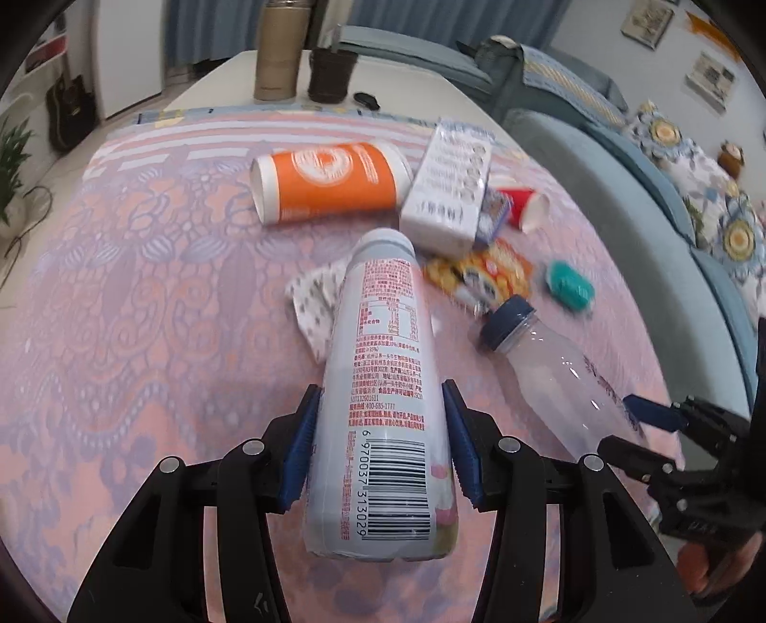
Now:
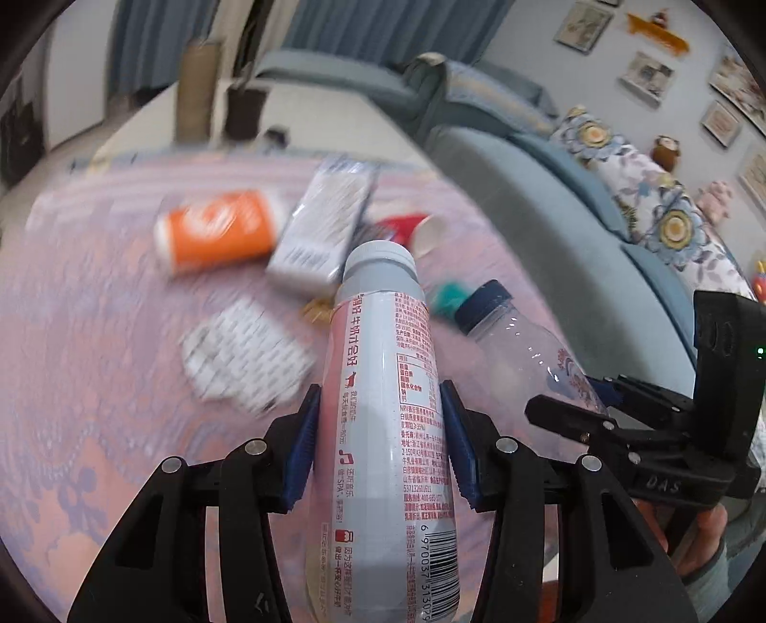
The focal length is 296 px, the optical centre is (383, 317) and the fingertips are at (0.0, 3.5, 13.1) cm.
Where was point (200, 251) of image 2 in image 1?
[311, 197]
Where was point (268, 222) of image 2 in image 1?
[389, 173]
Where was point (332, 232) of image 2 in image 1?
[463, 191]
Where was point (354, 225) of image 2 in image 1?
[483, 187]
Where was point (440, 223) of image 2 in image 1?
[546, 200]
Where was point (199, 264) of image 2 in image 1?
[306, 212]
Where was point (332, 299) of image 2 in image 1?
[458, 260]
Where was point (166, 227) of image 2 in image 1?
[270, 169]
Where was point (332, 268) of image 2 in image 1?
[468, 227]
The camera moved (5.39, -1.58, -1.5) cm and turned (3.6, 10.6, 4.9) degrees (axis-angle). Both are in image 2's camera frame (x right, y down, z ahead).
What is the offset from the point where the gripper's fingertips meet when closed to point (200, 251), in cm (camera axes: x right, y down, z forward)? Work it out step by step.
Match in image 1: (311, 197)
Lens distortion: too large to triangulate
Estimated depth ≈ 19.9 cm
Right of the camera ≈ -14.6 cm
Down from the camera ≈ -5.2 cm
Offset = (right, down, depth) − fingertips = (-14.6, -5.2, 19.9) − (0.0, 3.5, 13.1) = (-14.6, -8.7, 6.8) cm
Is that point where the fingertips would close? no
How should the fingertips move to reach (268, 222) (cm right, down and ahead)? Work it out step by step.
Match in image 1: (389, 173)
Lens distortion: too large to triangulate
Estimated depth ≈ 22.8 cm
Right of the camera ≈ -9.7 cm
Down from the camera ≈ -8.0 cm
Offset = (right, down, depth) − fingertips = (-9.7, -8.0, 22.8) − (0.0, 3.5, 13.1) = (-9.7, -11.5, 9.7) cm
Is that point where the fingertips would close? no
